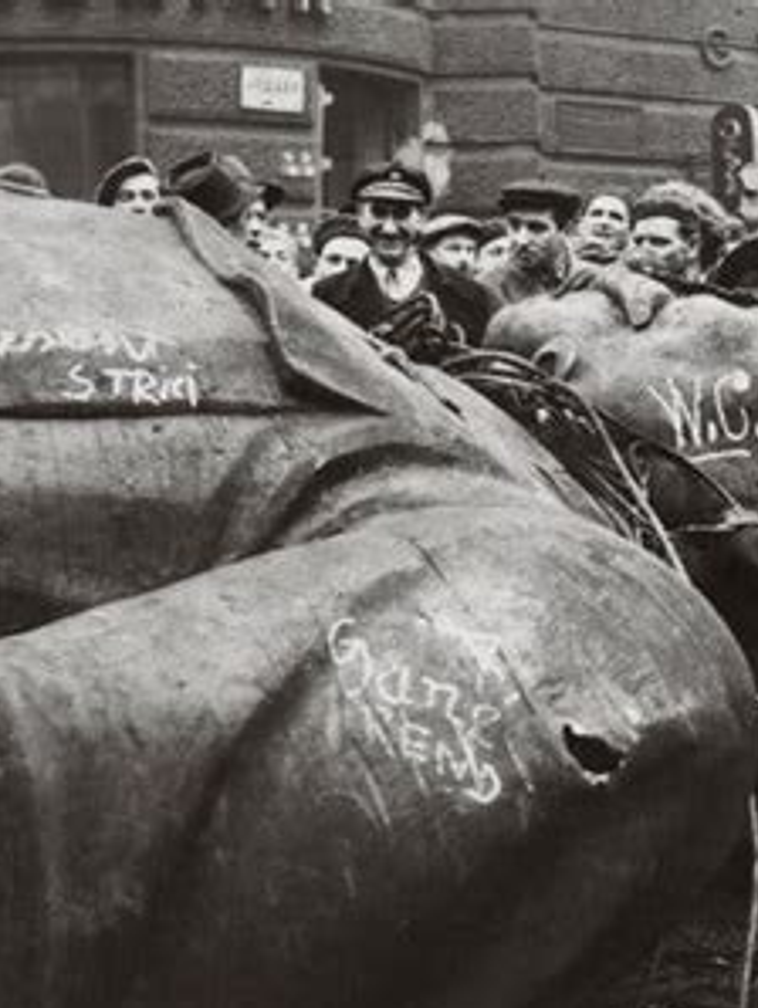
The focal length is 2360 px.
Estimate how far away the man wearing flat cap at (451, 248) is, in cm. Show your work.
Edge pixels: (457, 214), (457, 271)
True span ≈ 23.1 cm
Span in the image = 271 - 214 = 57 px
Depth = focal length · true span / span in the image = 2360 · 23.1 / 57 = 956.4 cm
